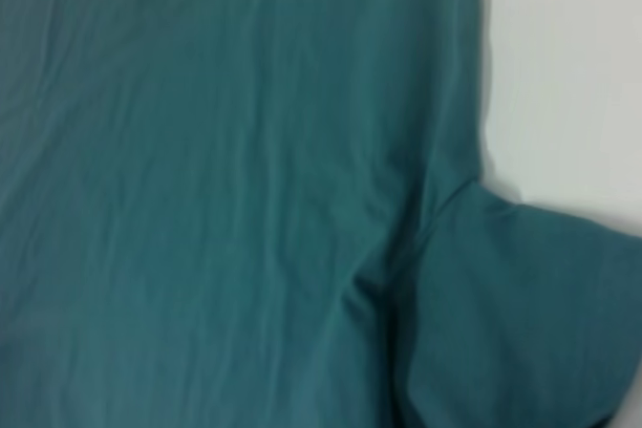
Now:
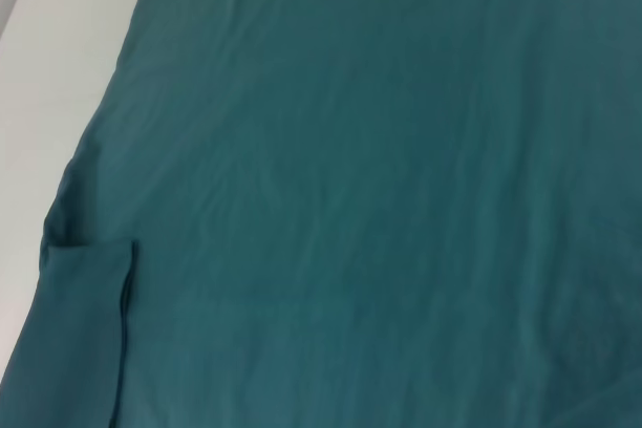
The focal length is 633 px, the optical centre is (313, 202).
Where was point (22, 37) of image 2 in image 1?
out of view
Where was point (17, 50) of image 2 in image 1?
out of view
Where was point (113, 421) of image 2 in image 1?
out of view
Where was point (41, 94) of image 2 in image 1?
out of view
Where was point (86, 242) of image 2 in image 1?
out of view
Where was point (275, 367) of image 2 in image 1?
[90, 361]
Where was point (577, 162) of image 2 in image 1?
[295, 108]
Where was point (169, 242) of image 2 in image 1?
[3, 278]
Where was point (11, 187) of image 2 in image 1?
out of view
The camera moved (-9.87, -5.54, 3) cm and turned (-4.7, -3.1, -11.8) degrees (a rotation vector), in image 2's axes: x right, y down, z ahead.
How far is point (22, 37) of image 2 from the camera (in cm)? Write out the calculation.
In image 1: out of view, so can't triangulate
Estimated depth ≈ 75.1 cm
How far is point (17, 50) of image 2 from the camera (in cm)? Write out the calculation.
In image 1: out of view, so can't triangulate
Estimated depth ≈ 74.3 cm
